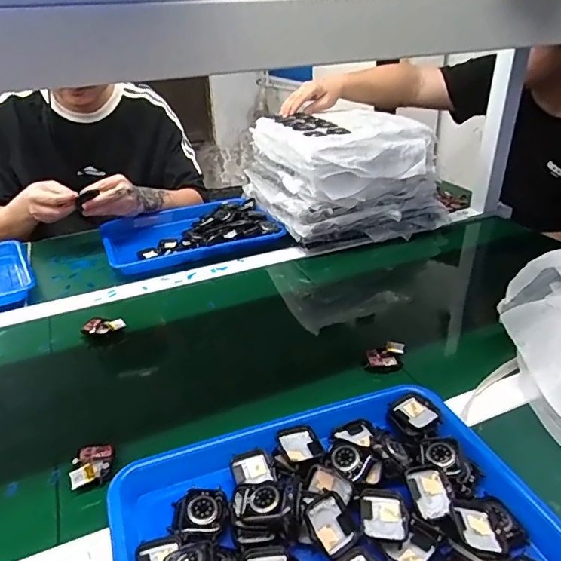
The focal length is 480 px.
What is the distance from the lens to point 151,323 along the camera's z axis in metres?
1.213

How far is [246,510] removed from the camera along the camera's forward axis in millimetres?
387

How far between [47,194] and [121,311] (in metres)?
0.418

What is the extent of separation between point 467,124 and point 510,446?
98.7 centimetres

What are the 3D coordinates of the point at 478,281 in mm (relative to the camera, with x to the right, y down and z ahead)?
(402, 2, 990)

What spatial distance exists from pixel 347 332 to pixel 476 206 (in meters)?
0.979

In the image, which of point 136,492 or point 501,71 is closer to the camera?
point 136,492

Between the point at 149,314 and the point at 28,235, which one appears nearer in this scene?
the point at 28,235

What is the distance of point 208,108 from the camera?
2.576 meters

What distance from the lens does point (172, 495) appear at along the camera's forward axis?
1.363 feet

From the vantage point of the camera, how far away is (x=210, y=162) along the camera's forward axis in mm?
2616

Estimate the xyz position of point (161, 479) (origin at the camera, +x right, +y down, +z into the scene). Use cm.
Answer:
(-10.5, 17.5, 42.1)

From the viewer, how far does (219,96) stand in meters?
2.531

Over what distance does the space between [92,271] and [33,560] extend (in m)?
0.507

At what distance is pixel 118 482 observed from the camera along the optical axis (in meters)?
0.396

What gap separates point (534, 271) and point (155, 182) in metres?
0.821

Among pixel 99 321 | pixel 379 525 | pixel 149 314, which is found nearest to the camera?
pixel 379 525

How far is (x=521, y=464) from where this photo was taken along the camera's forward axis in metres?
0.466

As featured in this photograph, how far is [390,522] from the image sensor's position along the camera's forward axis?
38.8cm

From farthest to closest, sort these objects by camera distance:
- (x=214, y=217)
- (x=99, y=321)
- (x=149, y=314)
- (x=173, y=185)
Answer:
(x=149, y=314) → (x=173, y=185) → (x=214, y=217) → (x=99, y=321)

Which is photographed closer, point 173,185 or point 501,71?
point 501,71

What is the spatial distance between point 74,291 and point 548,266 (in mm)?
674

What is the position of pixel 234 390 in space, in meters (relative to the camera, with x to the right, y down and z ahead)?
(-0.170, 0.399, 1.747)
